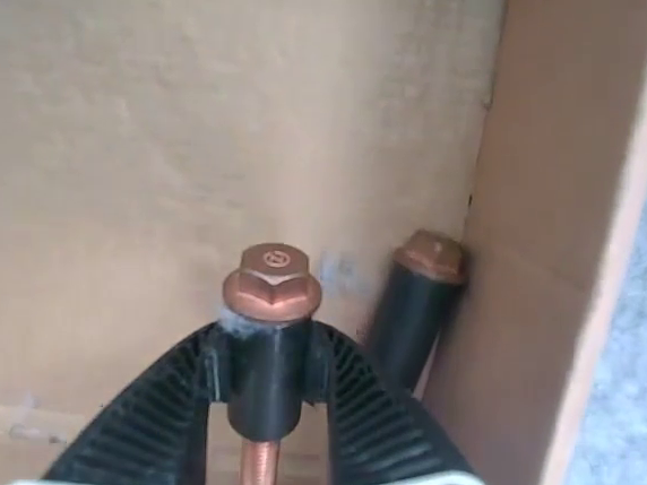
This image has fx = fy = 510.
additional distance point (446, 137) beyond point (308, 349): 3 centimeters.
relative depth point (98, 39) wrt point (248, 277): 3 centimeters.
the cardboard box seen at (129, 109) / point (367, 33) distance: 7 centimeters.
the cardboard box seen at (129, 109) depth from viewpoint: 15 centimeters.
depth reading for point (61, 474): 8 centimeters.
